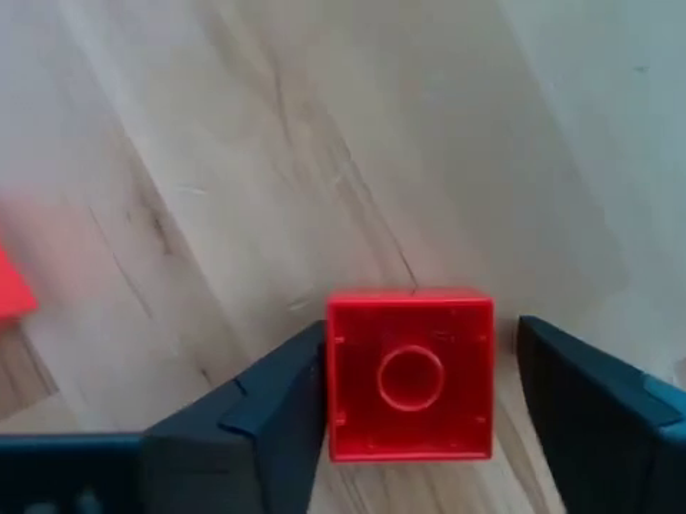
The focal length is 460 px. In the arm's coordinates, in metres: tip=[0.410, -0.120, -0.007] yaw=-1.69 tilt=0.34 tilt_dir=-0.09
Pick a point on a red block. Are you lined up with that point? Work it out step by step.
Red block: at (410, 374)
Going straight down, the gripper lands at: (430, 337)
Error right in the picture ≈ -0.006 m
Error up in the picture ≈ -0.004 m
Picture right, in the arm's axes = (cos(yaw), sin(yaw)) = (cos(-1.69), sin(-1.69)) = (-0.119, -0.993)
Picture up, in the arm's axes = (-sin(yaw), cos(yaw)) = (0.993, -0.119)
Move = error right · picture right + error up · picture up = -0.006 · (-0.119, -0.993) + (-0.004) · (0.993, -0.119) = (-0.003, 0.006) m
Target = tip + move = (0.410, -0.120) + (-0.003, 0.006) = (0.407, -0.114) m
Length of the move = √((-0.003)² + 0.006²) = 0.007 m
Lined up (within 0.02 m)? 0.007 < 0.02, so yes
